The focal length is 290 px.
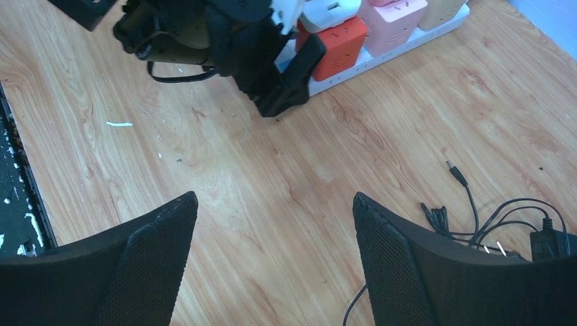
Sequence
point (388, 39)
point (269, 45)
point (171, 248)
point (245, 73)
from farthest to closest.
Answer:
1. point (388, 39)
2. point (245, 73)
3. point (269, 45)
4. point (171, 248)

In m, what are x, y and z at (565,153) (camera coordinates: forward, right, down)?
(0.369, 0.356, -0.010)

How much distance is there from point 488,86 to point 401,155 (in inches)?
6.79

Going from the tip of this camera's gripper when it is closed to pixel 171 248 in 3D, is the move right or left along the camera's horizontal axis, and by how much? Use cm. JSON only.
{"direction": "left", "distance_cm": 4.0}

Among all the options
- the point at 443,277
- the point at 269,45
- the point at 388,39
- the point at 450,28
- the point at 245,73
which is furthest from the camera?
the point at 450,28

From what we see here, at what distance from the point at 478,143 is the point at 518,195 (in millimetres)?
75

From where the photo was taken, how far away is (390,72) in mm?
406

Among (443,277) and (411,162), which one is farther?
(411,162)

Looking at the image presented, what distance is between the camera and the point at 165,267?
0.110 metres

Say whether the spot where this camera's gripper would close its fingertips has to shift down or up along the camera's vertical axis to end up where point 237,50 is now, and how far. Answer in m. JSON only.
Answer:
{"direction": "up", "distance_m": 0.118}

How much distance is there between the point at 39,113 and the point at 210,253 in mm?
289

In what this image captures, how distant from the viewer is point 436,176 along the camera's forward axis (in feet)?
1.160

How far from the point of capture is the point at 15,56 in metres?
0.400

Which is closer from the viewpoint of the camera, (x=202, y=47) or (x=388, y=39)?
(x=202, y=47)

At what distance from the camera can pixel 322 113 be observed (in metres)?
0.380

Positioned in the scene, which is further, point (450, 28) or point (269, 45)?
point (450, 28)

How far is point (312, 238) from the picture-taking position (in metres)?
0.326

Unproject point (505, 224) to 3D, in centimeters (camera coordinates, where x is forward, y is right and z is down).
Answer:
(33.5, 25.4, 7.3)

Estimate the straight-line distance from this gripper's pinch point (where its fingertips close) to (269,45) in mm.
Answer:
174

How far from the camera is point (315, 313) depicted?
0.299m

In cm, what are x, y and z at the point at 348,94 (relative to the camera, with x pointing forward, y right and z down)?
(39.1, 8.4, -8.9)

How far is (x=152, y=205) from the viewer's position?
33.4cm

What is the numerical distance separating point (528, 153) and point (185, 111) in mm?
441

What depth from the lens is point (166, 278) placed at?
0.365 ft

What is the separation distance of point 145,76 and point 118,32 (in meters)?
0.190

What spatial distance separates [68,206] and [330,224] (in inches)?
11.79

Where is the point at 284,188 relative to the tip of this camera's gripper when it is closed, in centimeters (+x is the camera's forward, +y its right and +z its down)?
(19.6, 0.5, 1.3)
